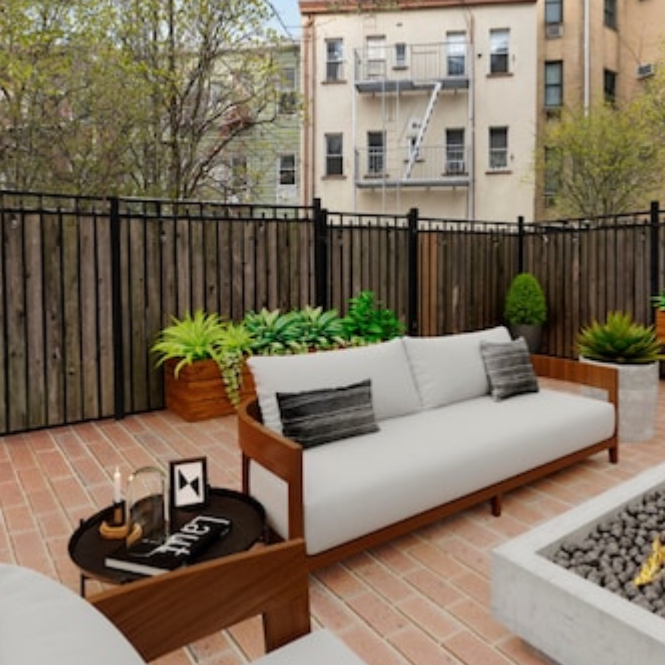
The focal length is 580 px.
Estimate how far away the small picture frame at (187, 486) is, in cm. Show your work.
Edges: (189, 458), (189, 509)
True span ≈ 21.4 cm
Span in pixels = 509 - 458 = 51 px
Distance from the camera = focal length · true span / span in pixels = 580 · 21.4 / 51 = 243.4 cm
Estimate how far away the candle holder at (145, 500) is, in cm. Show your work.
Edges: (146, 466), (148, 541)
True span ≈ 29.6 cm
Span in pixels = √((148 - 146)² + (541 - 466)²) = 75 px
Distance from the camera = focal length · true span / span in pixels = 580 · 29.6 / 75 = 228.9 cm
